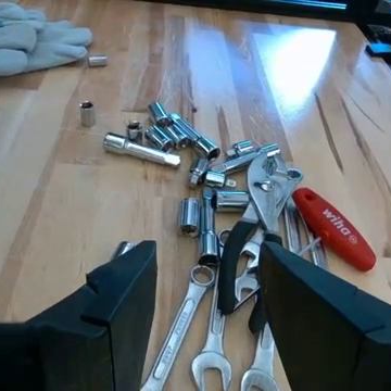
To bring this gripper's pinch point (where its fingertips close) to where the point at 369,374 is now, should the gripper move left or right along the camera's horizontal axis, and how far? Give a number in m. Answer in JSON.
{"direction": "right", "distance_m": 0.026}

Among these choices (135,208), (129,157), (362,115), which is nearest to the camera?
(135,208)

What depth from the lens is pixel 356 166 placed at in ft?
1.17

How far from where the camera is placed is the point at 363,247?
26.8 cm

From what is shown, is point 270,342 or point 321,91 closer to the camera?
point 270,342

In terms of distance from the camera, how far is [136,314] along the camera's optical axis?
0.258 feet

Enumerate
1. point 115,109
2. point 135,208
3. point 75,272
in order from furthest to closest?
point 115,109
point 135,208
point 75,272

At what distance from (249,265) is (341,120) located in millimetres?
238

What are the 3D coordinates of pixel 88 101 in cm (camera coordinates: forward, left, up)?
(33.5, 10.5, 9.2)

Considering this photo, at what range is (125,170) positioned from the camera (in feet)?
1.01

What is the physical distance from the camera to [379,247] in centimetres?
29.2

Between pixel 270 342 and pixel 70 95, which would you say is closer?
pixel 270 342

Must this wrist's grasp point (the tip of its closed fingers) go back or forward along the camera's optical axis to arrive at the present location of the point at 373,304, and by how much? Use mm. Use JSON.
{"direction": "back", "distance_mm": 41}

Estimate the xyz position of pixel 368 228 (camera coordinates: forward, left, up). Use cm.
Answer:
(30.4, -14.3, -2.8)

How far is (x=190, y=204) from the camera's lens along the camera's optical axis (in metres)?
0.28

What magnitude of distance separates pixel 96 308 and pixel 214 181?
24.0cm

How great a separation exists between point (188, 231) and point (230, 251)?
38 millimetres

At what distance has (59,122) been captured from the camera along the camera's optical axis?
0.34m

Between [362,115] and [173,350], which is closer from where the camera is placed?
[173,350]

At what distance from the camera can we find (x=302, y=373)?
78mm

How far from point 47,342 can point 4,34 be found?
0.44m

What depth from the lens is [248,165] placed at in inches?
12.71

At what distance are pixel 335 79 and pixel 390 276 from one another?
29.0cm

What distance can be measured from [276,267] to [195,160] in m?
0.23

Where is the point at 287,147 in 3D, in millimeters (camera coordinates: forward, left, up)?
(362, -91, 49)

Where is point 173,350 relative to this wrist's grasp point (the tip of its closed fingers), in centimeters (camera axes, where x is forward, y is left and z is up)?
(10.0, 1.5, -7.3)

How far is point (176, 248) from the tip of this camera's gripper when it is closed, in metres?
0.15
